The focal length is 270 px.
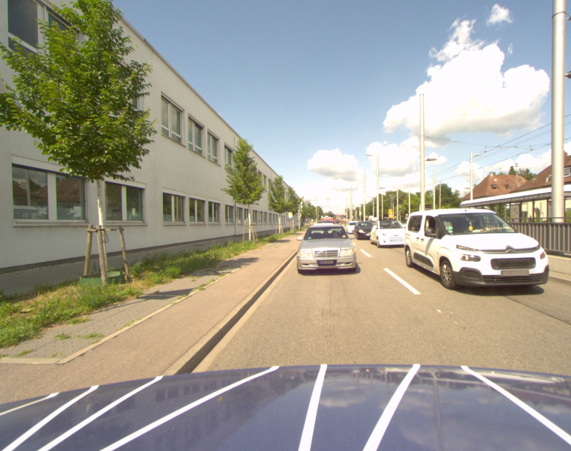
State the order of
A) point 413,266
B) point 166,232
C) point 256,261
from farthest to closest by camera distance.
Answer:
point 166,232, point 256,261, point 413,266

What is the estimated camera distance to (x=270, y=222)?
141 feet

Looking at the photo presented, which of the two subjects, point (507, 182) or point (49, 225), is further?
point (507, 182)

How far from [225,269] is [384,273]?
16.7 ft

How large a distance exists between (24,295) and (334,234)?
7.63 m

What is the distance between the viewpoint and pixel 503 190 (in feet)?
160

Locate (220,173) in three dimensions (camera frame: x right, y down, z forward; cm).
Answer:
(-492, -416, 2290)

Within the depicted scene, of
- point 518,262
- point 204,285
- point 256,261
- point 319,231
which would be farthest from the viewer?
point 256,261

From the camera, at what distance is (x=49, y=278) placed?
8.45 m

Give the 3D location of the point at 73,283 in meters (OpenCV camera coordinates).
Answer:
(-5.10, 1.42, 7.59)

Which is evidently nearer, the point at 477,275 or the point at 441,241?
the point at 477,275

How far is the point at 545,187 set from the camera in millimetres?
34356

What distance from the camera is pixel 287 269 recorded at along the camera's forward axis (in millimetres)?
9924

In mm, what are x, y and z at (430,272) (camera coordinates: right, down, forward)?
(3566, 1137, 6223)

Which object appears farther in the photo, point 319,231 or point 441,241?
point 319,231

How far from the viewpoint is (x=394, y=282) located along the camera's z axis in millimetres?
6721

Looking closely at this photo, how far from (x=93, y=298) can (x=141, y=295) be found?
3.75 ft

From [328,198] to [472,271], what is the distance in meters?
46.6

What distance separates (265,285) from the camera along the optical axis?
696 cm

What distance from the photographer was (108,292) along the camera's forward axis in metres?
6.02

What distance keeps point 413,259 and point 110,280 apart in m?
7.52

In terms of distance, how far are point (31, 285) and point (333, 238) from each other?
8106mm

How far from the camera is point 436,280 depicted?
5.89 m
